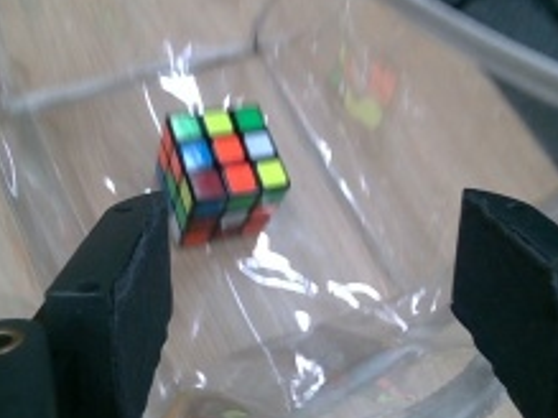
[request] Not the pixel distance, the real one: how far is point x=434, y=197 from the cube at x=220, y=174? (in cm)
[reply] Approximately 17.6cm.
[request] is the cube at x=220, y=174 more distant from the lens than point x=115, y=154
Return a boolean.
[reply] False
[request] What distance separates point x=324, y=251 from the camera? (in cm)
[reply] Approximately 35.2cm.
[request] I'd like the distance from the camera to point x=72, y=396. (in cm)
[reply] Approximately 7.1cm.
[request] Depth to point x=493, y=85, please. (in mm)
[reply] Approximately 464mm.
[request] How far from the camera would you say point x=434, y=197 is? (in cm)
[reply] Approximately 39.4cm.
